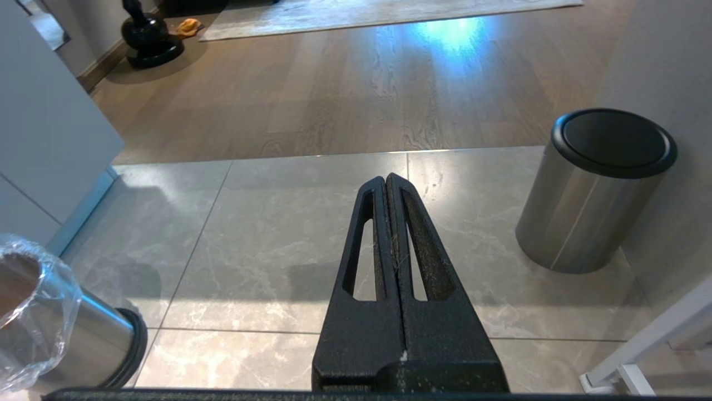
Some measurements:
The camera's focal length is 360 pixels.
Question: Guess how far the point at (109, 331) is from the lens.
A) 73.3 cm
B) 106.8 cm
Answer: A) 73.3 cm

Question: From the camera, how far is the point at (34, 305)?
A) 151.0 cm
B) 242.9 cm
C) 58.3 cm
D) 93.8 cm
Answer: C) 58.3 cm

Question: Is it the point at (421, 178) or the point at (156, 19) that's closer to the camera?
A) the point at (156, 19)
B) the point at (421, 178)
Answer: B) the point at (421, 178)

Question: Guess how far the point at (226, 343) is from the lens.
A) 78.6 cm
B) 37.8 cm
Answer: A) 78.6 cm

